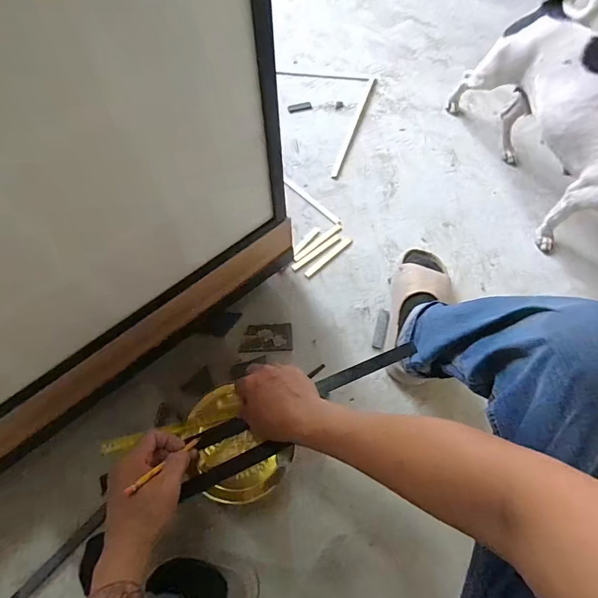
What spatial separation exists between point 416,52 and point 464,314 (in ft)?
3.312

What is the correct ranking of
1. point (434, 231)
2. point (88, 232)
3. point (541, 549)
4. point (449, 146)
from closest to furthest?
1. point (541, 549)
2. point (88, 232)
3. point (434, 231)
4. point (449, 146)

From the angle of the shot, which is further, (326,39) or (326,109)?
(326,39)

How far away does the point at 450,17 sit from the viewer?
130.9 cm

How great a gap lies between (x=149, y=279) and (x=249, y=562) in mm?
501

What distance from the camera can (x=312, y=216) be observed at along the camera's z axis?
942 mm

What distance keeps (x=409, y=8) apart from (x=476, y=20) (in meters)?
0.226

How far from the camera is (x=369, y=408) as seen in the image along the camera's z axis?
766 mm

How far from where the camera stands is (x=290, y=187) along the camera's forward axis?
3.164 feet

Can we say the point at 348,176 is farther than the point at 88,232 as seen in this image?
Yes

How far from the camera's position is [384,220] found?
0.940 metres

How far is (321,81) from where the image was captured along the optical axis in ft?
3.738

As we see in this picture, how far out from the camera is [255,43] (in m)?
0.411

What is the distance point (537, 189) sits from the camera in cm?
96.7

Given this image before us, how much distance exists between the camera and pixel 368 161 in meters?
1.008

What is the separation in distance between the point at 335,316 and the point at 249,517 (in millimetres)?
417

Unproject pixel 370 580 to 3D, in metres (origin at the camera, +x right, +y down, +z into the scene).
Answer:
(0.121, 0.476, 0.658)

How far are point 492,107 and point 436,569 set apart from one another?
1117mm

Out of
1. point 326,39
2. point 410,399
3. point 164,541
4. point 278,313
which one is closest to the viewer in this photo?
point 164,541

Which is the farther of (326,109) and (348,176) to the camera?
(326,109)

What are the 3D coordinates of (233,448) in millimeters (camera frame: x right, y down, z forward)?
(-94, 215, 559)

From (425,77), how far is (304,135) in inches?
16.00

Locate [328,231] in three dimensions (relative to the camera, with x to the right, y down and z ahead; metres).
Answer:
(0.070, -0.159, 0.923)
